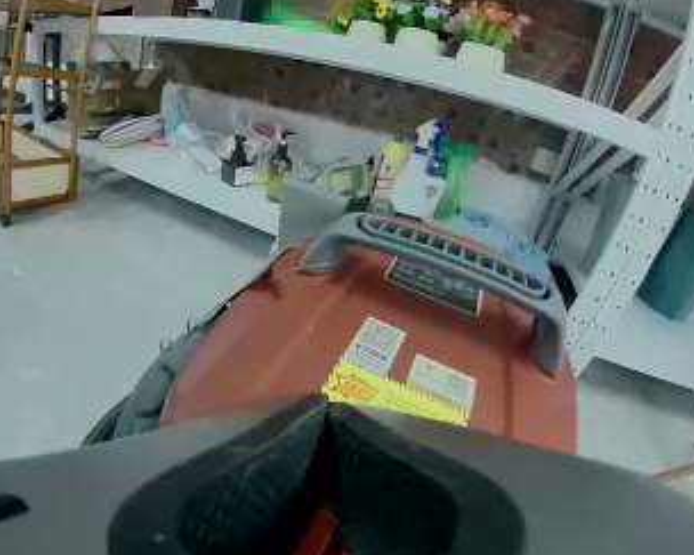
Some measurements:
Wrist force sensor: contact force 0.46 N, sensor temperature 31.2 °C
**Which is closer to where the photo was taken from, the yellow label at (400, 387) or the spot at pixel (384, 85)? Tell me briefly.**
Should be the yellow label at (400, 387).

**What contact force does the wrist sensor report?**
0.46 N

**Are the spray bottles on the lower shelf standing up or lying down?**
They are standing upright.

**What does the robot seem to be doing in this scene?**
Reaching toward the red machine

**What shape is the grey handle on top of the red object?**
It is a wide arch with its ends bent down to the red body.

